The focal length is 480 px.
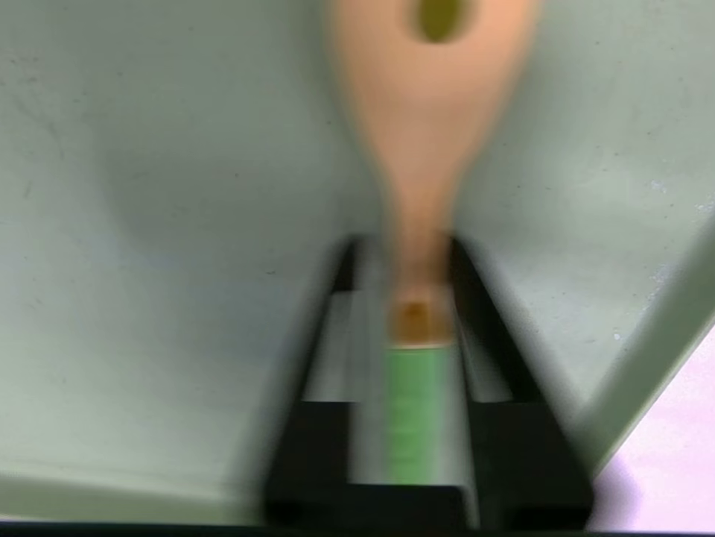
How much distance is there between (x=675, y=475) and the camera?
0.576 feet

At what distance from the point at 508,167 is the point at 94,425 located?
149 mm

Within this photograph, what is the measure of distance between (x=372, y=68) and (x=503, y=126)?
38mm

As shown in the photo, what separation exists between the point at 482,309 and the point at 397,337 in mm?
28

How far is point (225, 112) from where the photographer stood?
0.10 meters

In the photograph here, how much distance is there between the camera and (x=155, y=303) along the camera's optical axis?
13.1cm

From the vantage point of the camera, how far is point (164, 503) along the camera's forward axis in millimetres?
178

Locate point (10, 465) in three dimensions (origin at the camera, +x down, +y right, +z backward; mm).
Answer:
(69, -122, -167)

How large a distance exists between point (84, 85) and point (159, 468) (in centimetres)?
12.9

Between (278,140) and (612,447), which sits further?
(612,447)

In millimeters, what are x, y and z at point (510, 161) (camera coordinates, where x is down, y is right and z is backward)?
(-24, 35, -110)

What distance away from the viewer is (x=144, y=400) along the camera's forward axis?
0.15m

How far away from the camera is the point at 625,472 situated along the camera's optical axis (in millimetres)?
175

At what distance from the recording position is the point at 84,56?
97 mm

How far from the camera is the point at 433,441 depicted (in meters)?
0.14

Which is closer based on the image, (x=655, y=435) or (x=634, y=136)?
(x=634, y=136)

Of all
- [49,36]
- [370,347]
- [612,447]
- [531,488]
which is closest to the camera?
[531,488]

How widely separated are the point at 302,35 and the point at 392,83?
2.6cm

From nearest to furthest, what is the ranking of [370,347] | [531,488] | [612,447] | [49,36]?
[531,488] < [49,36] < [370,347] < [612,447]

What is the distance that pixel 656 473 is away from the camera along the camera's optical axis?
0.18m

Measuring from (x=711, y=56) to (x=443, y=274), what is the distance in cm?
7.0

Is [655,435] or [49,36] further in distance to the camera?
[655,435]

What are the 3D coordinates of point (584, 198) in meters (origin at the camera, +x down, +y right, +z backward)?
(-0.017, 0.054, -0.115)
